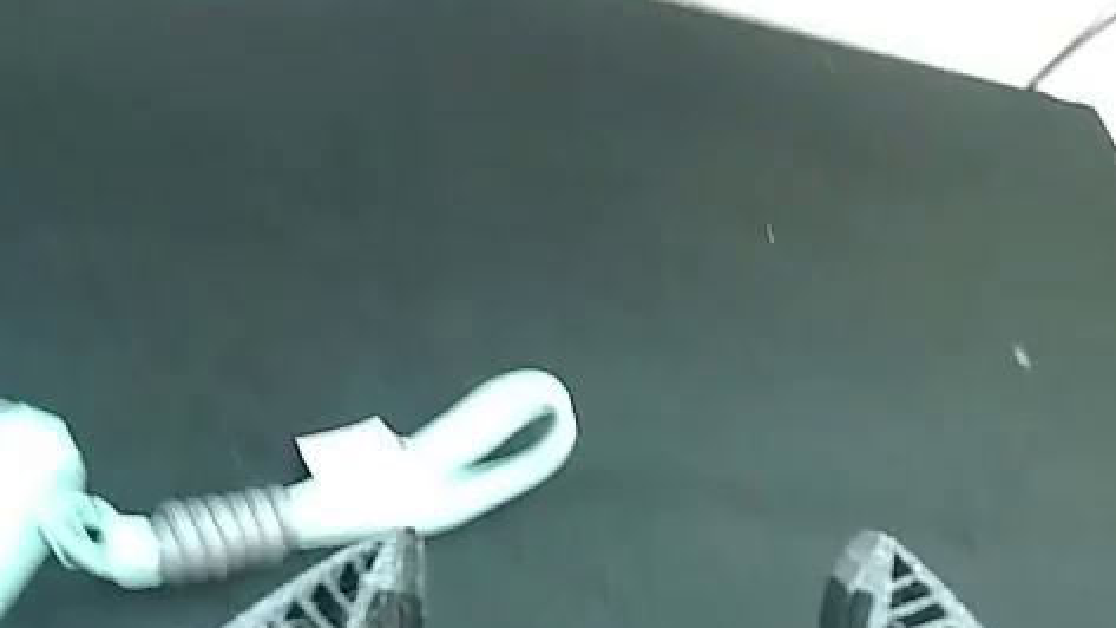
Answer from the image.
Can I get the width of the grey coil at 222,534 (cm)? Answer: Somewhere near 2.2 centimetres.
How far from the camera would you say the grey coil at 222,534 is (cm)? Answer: Estimated at 28.2 centimetres.
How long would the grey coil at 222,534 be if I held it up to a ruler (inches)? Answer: That's around 1.3 inches.
